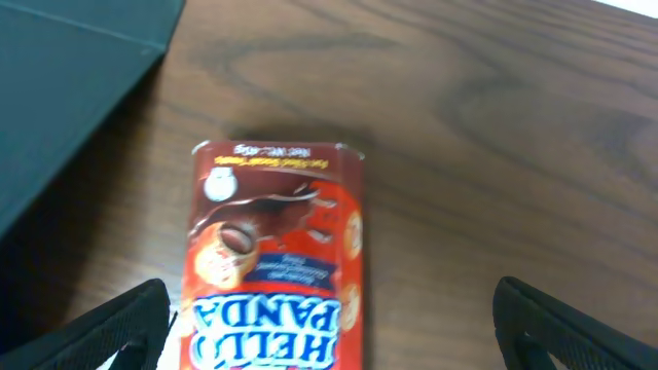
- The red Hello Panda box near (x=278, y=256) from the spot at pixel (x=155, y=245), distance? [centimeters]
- Around 8.1 cm.
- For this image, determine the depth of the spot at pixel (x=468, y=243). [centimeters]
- Around 17.7 cm.
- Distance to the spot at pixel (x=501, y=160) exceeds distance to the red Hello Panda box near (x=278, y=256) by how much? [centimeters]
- Around 5.2 cm.
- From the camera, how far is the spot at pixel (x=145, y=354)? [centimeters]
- Around 8.6 cm.
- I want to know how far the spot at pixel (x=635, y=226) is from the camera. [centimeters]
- Around 18.1 cm.
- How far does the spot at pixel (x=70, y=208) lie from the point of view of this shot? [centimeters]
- Around 17.5 cm.
